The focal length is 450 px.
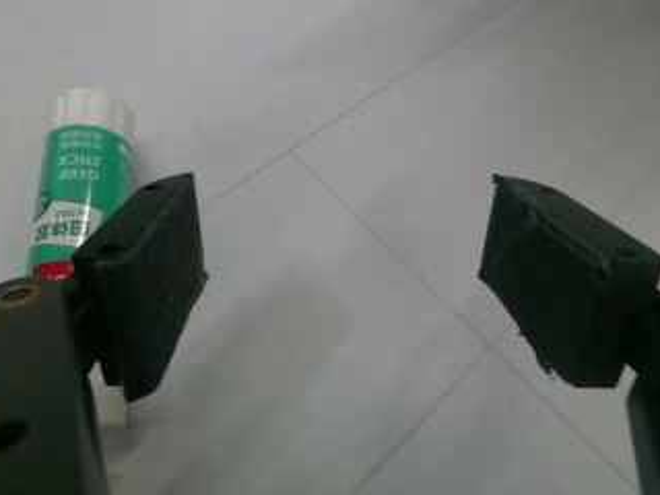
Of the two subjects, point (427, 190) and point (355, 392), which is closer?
point (355, 392)

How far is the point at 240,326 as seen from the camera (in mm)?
128

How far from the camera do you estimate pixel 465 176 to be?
0.160 metres

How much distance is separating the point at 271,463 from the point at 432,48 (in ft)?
0.545

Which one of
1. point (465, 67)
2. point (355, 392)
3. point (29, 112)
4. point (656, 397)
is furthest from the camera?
point (465, 67)

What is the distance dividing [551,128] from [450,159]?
0.045 meters

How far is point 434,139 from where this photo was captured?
0.166 m

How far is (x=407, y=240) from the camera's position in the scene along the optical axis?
0.146m

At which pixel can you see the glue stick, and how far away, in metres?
(79, 180), 0.115 metres

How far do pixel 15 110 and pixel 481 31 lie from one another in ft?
0.612

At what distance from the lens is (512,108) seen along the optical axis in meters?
0.177

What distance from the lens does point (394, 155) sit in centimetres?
16.1

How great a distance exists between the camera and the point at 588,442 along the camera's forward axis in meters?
0.125

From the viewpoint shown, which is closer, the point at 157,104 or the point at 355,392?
the point at 355,392

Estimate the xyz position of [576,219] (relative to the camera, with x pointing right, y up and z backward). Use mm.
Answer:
(46, 5, -85)

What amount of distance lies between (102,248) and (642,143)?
193mm

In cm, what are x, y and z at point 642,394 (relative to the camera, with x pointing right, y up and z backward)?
(5.0, -2.3, -7.2)

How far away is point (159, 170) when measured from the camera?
0.484ft
